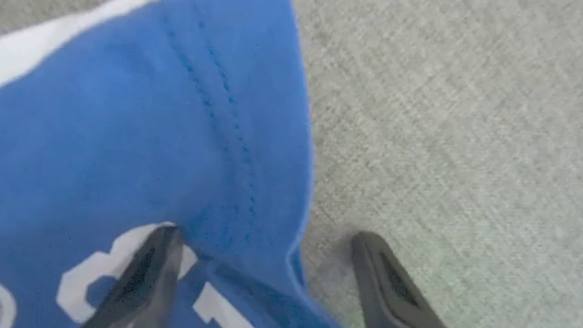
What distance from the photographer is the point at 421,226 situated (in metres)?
0.11

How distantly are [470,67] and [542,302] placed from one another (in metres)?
0.06

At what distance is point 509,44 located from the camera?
0.377 ft

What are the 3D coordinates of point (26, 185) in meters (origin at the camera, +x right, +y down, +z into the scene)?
(-0.054, 0.004, 0.088)

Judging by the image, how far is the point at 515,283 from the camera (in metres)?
0.11

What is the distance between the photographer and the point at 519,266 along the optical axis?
0.376ft

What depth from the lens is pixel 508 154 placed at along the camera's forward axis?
0.12 metres

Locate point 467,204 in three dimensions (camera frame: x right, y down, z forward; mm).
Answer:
(42, 10, 112)

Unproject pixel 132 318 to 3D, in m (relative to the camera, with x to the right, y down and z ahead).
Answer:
(-0.028, 0.028, 0.076)

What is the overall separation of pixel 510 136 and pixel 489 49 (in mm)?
22

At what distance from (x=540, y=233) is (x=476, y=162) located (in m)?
0.03

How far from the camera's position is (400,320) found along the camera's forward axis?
81 millimetres

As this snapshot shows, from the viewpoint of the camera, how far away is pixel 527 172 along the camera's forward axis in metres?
0.12

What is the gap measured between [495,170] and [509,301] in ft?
0.11

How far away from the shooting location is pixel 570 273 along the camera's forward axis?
0.12 meters

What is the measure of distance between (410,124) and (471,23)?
28 millimetres

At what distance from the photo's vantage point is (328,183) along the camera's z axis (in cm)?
10.4

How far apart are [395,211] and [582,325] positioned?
57 millimetres
